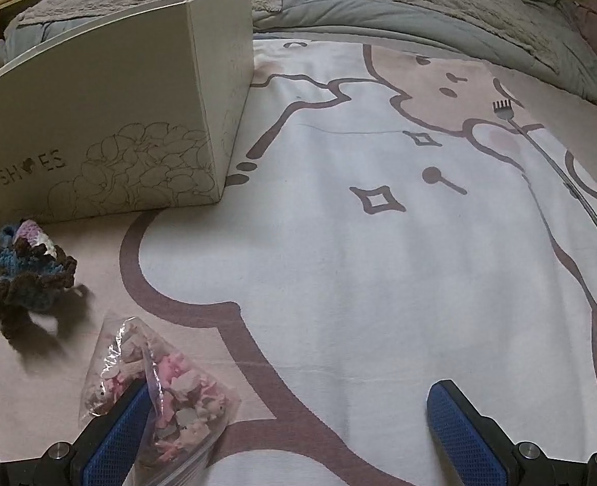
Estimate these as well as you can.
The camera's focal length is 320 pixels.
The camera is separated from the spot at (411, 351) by 12 cm.
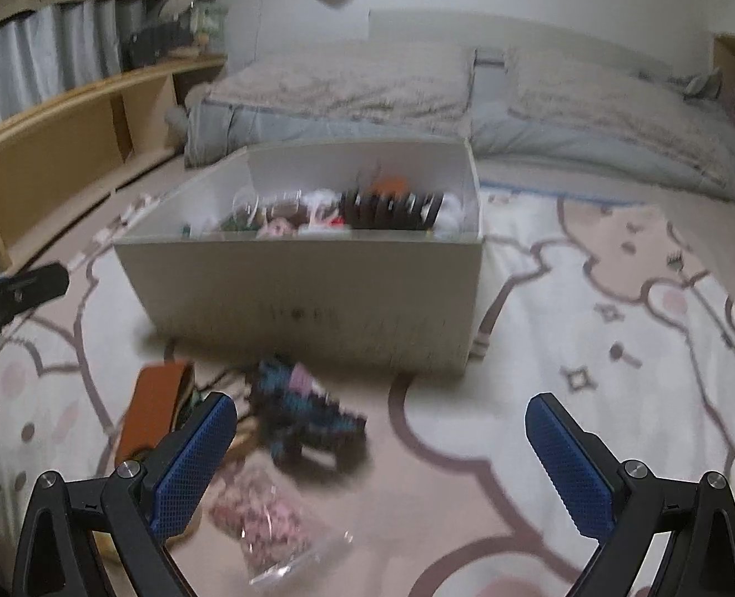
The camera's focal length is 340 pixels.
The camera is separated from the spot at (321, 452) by 20 cm.
